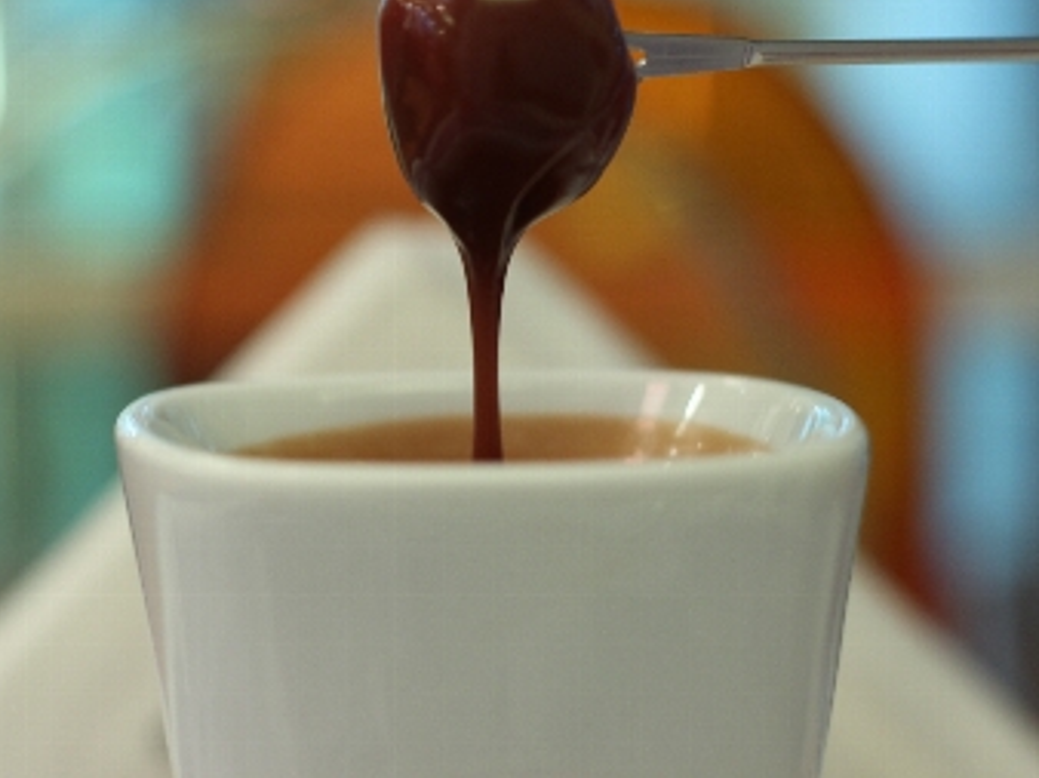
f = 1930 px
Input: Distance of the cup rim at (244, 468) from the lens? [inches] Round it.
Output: 7 inches
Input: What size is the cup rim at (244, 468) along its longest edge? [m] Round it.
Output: 0.07 meters
